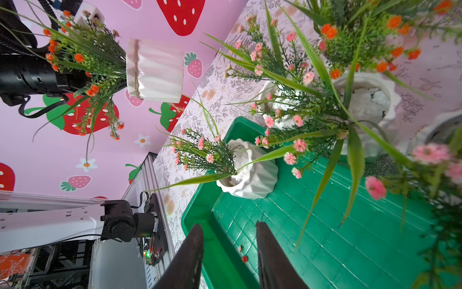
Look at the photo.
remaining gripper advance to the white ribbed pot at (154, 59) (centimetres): 16.8
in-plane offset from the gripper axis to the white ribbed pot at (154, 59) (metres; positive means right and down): (-0.097, -0.083)
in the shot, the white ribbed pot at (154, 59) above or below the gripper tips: above
